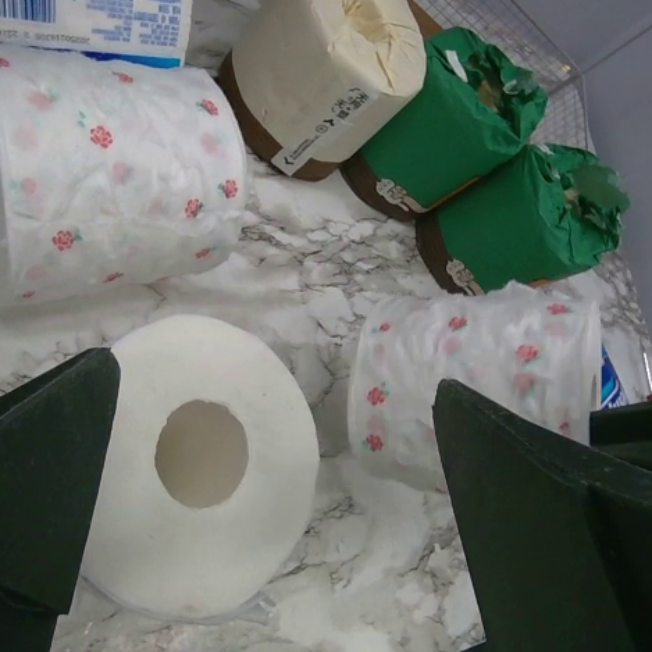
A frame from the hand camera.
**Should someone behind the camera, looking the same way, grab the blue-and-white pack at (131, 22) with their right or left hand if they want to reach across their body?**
Right.

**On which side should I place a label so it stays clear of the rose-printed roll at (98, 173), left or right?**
Right.

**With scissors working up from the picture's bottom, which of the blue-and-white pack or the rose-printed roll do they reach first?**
The rose-printed roll.

